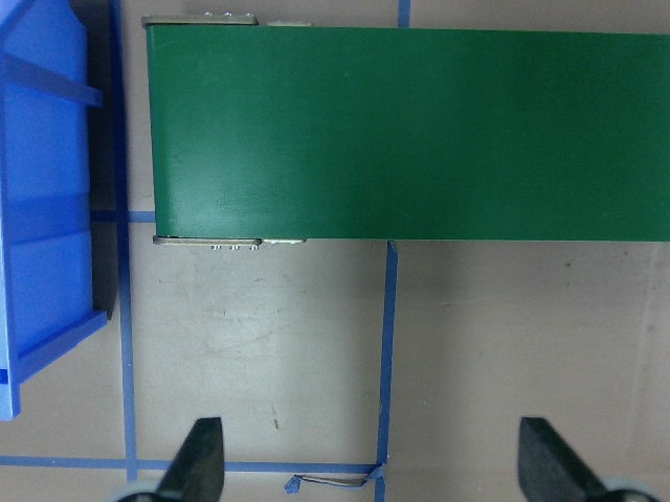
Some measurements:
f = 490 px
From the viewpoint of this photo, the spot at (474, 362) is 0.454 m away.
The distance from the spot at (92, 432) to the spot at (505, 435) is 0.393 m.
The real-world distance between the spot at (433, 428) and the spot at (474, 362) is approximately 0.075 m.
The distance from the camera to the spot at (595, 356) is 0.455 m.
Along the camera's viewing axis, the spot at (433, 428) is 0.464 m out.
